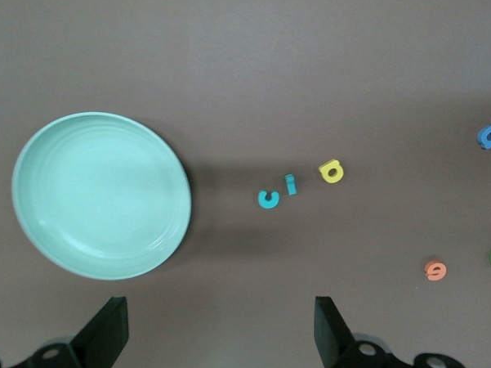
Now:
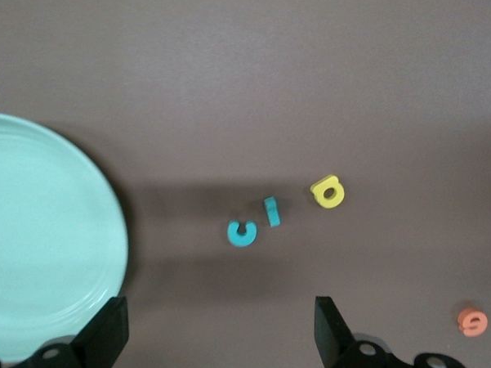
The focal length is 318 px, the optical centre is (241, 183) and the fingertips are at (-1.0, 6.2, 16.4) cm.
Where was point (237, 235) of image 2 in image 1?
[265, 200]
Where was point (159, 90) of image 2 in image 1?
[213, 91]
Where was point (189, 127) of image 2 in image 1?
[233, 119]
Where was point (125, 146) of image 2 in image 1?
[189, 134]
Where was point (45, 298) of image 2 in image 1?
[129, 240]
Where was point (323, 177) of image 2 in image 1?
[328, 160]
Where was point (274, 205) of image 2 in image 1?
[292, 180]
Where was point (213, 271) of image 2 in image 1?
[246, 226]
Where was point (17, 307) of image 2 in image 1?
[109, 245]
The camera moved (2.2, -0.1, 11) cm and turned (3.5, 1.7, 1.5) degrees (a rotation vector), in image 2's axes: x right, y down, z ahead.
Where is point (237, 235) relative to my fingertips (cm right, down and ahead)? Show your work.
In image 1: (265, 200)
Lens distortion: small
Corrected for the turn = (265, 200) rotated by (-3.5, -1.7, -1.5) degrees = (256, 219)
Parallax in x = 256 - 237 = 19 px
Pixels from centre = 256 - 241 = 15 px
Depth = (focal length × move right - pixels from centre × move ahead) / parallax = (318 × 2.2 - 15 × 11) / 19 = (699.6 - 165) / 19 = 534.6 / 19 = 28.1 cm
Right of the camera = (x - centre x) × depth / focal length = (237 - 241) × 28.1 / 318 = -0.4 cm
Down from the camera = (y - centre y) × depth / focal length = (235 - 183) × 28.1 / 318 = 4.6 cm
Offset = (right, down, depth) - fingertips = (-0.4, 4.6, 28.1) - (-1.0, 6.2, 16.4) = (0.6, -1.6, 11.7) cm
Between the fingers? no
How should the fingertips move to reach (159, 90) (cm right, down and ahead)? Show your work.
In image 1: (213, 91)
Lens distortion: small
Corrected for the turn = (213, 91) rotated by (-3.5, -1.7, -1.5) degrees = (202, 112)
Parallax in x = 202 - 159 = 43 px
Pixels from centre = 202 - 241 = -39 px
Depth = (focal length × move right - pixels from centre × move ahead) / parallax = (318 × 2.2 - (-39) × 11) / 43 = (699.6 - (-429)) / 43 = 1128.6 / 43 = 26.2 cm
Right of the camera = (x - centre x) × depth / focal length = (159 - 241) × 26.2 / 318 = -6.8 cm
Down from the camera = (y - centre y) × depth / focal length = (90 - 183) × 26.2 / 318 = -7.7 cm
Offset = (right, down, depth) - fingertips = (-6.8, -7.7, 26.2) - (-1.0, 6.2, 16.4) = (-5.8, -13.9, 9.8) cm
Between the fingers? no
